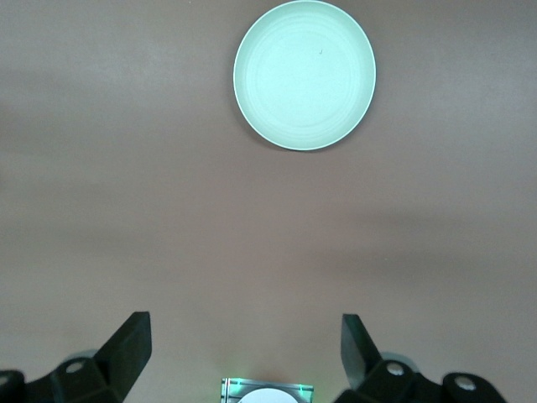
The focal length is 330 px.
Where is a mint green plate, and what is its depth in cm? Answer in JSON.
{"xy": [304, 73], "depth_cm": 52.9}
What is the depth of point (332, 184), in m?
0.570
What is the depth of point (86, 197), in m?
0.590
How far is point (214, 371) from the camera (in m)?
0.655
